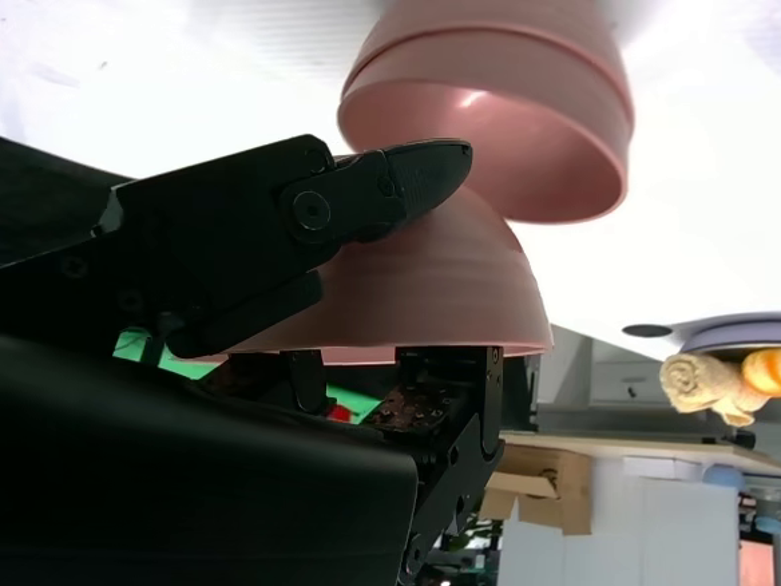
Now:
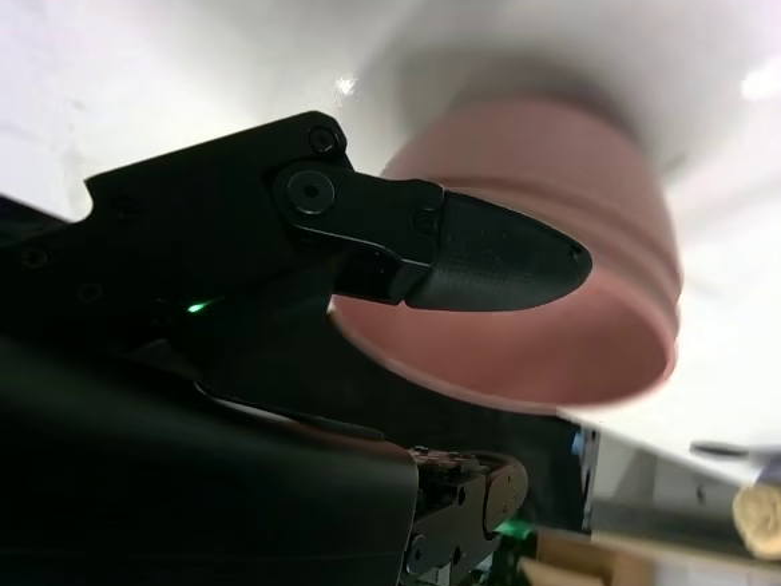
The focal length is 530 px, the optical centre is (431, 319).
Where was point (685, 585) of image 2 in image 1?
[620, 470]
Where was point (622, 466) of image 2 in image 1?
[562, 373]
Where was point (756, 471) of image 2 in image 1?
[678, 346]
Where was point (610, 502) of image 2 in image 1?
[552, 407]
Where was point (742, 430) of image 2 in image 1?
[667, 309]
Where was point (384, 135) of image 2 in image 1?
[343, 20]
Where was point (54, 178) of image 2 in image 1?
out of view
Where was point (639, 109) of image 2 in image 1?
out of view
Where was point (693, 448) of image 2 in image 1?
[625, 333]
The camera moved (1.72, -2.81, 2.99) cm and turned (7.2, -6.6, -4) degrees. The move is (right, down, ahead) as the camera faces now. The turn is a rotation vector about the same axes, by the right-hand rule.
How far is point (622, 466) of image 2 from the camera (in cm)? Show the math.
Match in image 1: (562, 373)
Lens distortion: small
Corrected for the turn = (562, 373) rotated by (-7.2, 6.6, 4) degrees = (626, 457)
Parallax in y = 457 − 466 = -9 px, too small to triangulate
Depth by eye ≈ 178.3 cm
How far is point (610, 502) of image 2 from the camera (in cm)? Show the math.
Match in image 1: (552, 407)
Lens distortion: small
Corrected for the turn = (552, 407) rotated by (-7.2, 6.6, 4) degrees = (614, 493)
Parallax in y = 493 − 502 = -9 px, too small to triangulate
Depth by eye ≈ 178.2 cm
